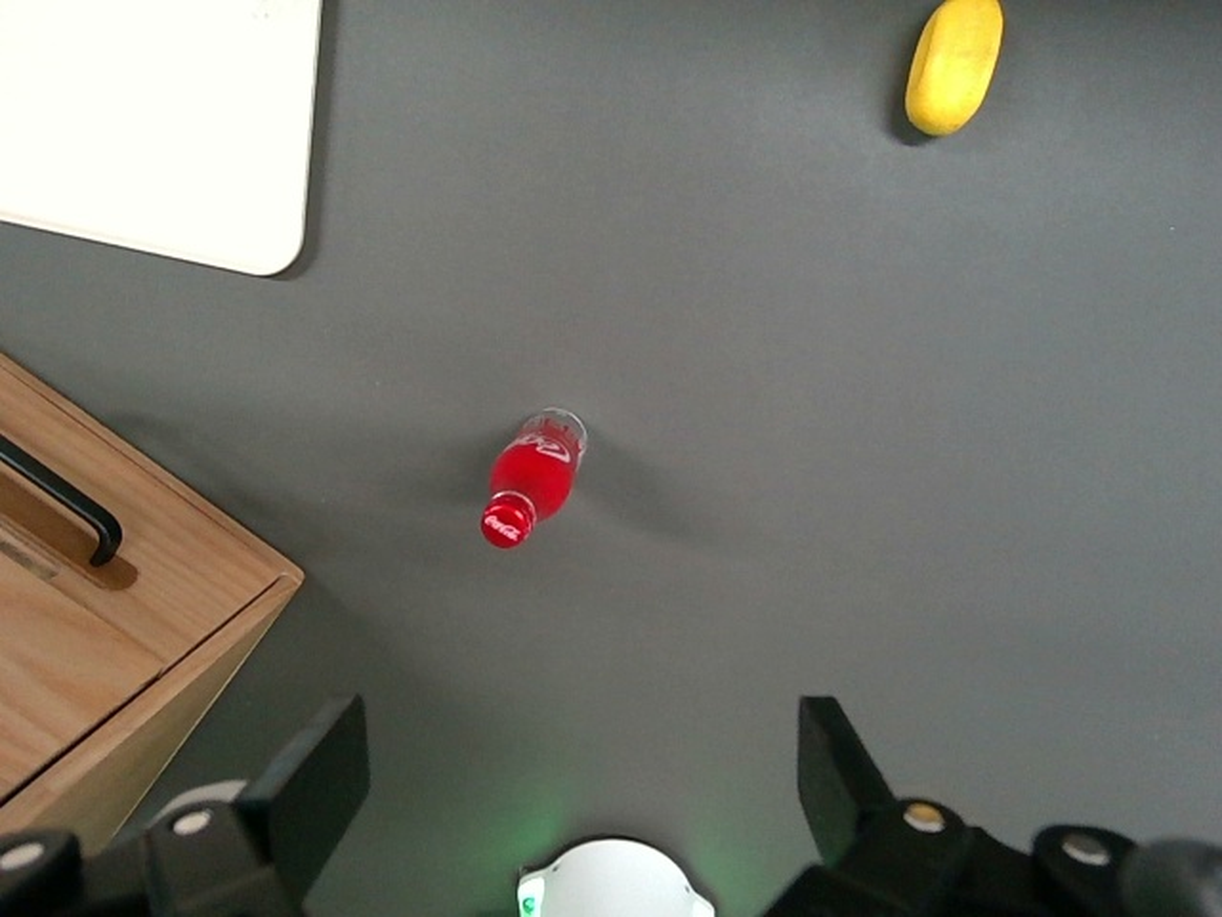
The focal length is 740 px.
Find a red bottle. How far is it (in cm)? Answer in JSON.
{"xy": [537, 467], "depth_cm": 46.4}
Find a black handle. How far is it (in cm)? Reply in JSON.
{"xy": [14, 457], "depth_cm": 47.0}
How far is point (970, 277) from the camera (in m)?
0.539
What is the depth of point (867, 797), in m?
0.104
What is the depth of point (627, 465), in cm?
59.2
